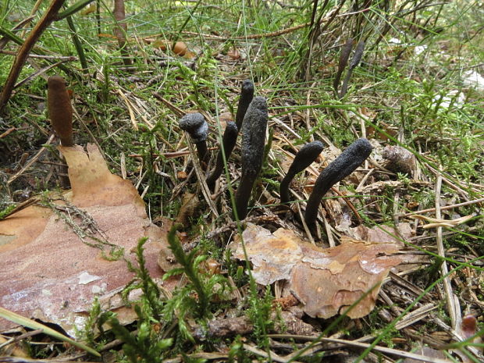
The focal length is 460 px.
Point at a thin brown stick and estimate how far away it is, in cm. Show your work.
Location: (443, 265)
Opposite edges: (440, 167), (454, 328)
Size in the image = √((454 - 440)² + (328 - 167)²) = 162 px
Actual size ≈ 6.7 cm
Distance = focal length · actual size / size in the image = 460 · 6.7 / 162 = 19.0 cm
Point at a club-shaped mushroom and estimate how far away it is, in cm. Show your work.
Location: (252, 152)
Opposite edges: (241, 218), (260, 96)
Size in the image = √((260 - 241)² + (218 - 96)²) = 123 px
Actual size ≈ 5.2 cm
Distance = focal length · actual size / size in the image = 460 · 5.2 / 123 = 19.4 cm
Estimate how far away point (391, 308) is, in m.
0.186
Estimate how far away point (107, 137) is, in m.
0.256
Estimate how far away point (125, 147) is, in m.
0.257
